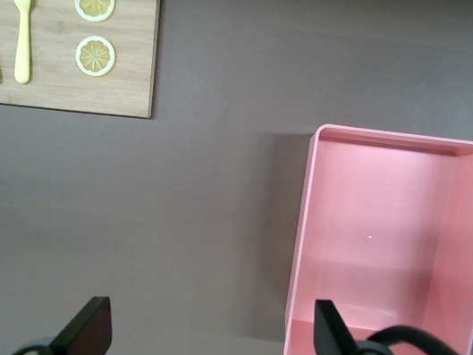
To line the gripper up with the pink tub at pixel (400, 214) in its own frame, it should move 26.2 cm right and 3.4 cm down.
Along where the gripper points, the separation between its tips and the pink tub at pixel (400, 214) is 36.0 cm.
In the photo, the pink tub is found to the right of the gripper.
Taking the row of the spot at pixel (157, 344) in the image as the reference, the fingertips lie above it.
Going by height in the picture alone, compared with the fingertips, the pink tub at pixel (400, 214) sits higher.
